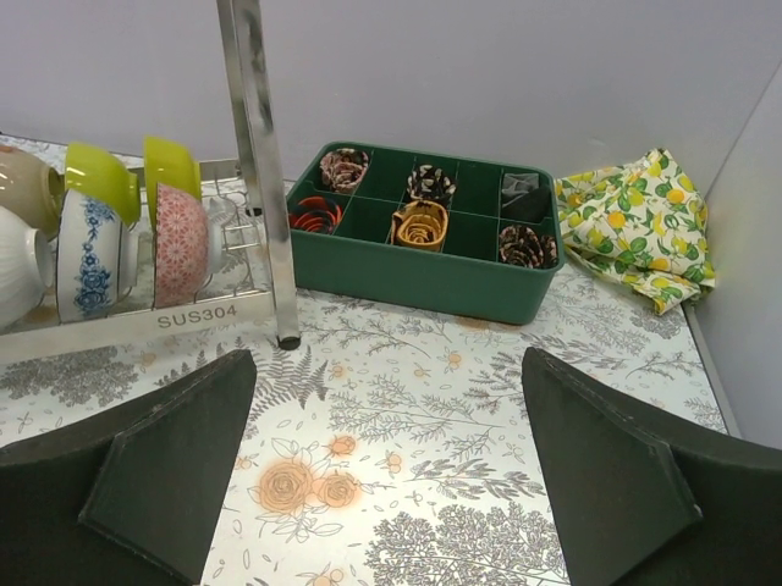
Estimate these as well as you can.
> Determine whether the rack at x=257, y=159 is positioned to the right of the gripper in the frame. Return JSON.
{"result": false}
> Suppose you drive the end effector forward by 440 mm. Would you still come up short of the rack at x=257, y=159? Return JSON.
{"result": false}
